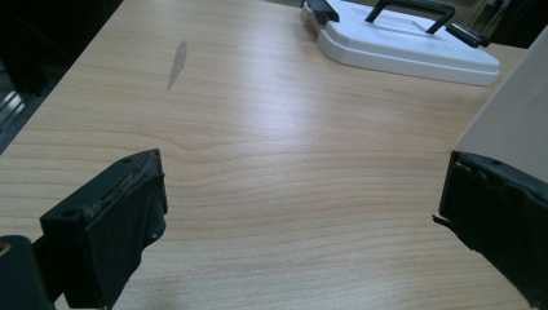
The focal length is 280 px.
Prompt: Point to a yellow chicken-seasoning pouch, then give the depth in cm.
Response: Can't see any yellow chicken-seasoning pouch

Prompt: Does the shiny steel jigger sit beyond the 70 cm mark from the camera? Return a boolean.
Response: No shiny steel jigger visible

Prompt: Tell me how far into the scene point column 107, row 62 sits, measured from the camera. Measure in cm. Number only.
Response: 26.8

Prompt: How far does the camera sit from the faint scuff in cm? Number only.
Response: 29.1

